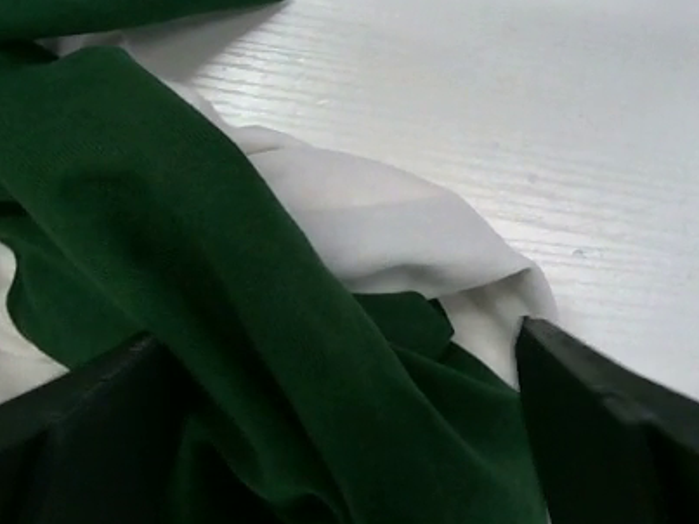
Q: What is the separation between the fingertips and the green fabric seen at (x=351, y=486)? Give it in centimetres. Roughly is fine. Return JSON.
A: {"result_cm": 3}
